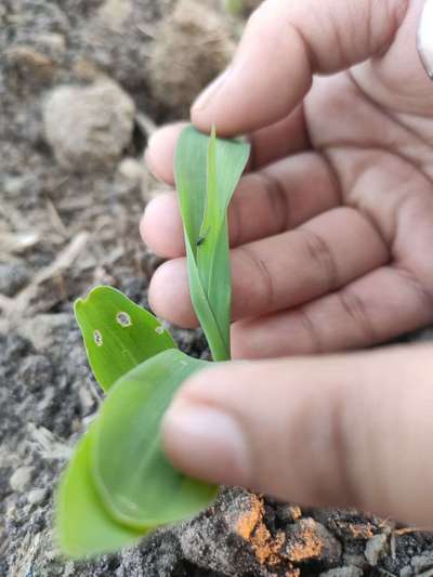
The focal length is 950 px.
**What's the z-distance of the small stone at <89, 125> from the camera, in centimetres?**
33.5

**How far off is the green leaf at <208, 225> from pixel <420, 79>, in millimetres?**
94

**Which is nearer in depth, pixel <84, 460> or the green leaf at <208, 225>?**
pixel <84, 460>

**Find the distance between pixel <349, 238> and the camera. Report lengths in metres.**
0.289

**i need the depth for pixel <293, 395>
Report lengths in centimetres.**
17.4

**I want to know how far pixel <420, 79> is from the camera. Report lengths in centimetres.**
27.9

